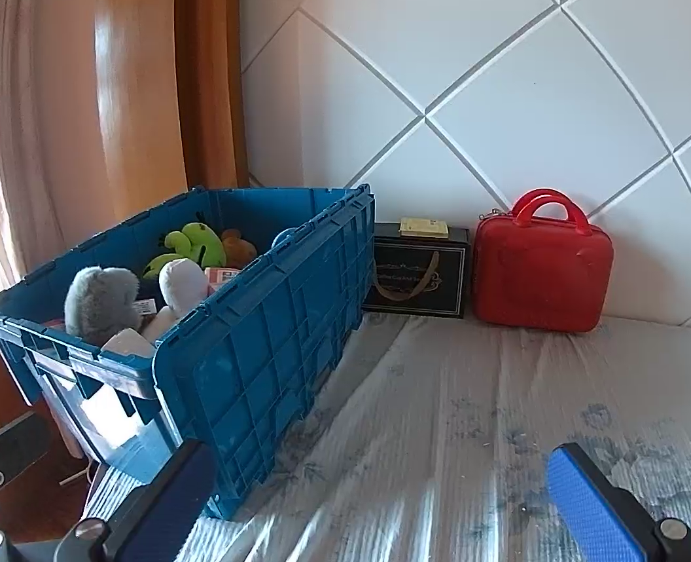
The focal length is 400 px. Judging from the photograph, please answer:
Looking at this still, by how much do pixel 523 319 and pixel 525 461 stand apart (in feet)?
1.206

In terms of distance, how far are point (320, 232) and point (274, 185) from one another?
535mm

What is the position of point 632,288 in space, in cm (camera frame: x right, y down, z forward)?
(72.8, -0.1, 83.7)

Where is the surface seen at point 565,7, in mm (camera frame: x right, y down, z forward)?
(456, -625, 635)

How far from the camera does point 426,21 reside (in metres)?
0.754

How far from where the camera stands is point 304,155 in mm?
974

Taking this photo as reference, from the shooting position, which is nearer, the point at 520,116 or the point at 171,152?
the point at 520,116

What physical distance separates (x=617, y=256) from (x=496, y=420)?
22.18 inches

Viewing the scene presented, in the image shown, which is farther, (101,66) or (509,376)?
(101,66)

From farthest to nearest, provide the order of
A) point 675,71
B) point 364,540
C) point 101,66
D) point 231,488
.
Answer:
1. point 101,66
2. point 675,71
3. point 364,540
4. point 231,488

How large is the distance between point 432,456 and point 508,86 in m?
0.763

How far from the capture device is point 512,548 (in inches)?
15.14

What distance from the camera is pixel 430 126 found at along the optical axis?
2.809 ft

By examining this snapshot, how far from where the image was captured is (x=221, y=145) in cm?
90.7

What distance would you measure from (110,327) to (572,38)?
98.5 centimetres

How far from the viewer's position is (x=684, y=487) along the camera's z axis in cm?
39.4

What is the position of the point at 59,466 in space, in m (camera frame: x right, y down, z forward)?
(-1.381, 0.808, 1.387)

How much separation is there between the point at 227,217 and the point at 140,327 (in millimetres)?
473

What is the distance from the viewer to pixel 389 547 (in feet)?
1.340

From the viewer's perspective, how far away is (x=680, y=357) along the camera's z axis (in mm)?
682

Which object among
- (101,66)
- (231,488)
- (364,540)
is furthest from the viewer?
(101,66)

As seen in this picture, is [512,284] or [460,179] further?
[460,179]

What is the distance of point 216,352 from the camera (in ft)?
1.099
